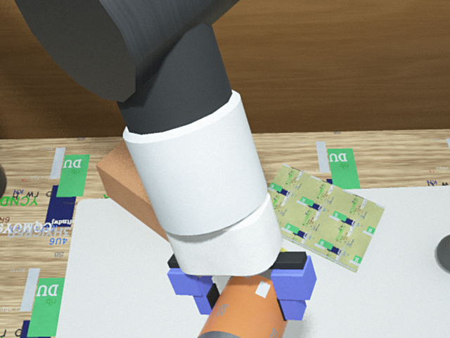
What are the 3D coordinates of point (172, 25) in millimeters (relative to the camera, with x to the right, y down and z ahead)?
(-24, -66, 234)

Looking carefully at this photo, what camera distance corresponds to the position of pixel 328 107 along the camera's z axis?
3.600 feet

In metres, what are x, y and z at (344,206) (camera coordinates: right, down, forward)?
(0.183, 0.058, 0.776)

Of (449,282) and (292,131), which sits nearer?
(449,282)

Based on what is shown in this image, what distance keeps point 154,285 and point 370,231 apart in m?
0.327

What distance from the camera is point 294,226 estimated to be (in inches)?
29.84

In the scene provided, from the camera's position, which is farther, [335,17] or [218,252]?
[335,17]

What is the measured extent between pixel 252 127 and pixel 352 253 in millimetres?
487

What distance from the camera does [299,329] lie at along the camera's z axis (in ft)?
2.229

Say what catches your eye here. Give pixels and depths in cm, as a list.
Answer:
- bottle (246, 310): 32.0 cm

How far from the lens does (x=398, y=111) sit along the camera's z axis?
111.2 cm

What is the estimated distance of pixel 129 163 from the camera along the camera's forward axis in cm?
73.6

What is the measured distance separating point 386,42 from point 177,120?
0.796 m

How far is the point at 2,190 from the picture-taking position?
80.7 cm

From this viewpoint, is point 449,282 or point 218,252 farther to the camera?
point 449,282

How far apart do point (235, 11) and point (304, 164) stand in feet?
0.973

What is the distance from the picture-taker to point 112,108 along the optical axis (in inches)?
42.94

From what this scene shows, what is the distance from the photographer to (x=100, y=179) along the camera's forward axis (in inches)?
32.60
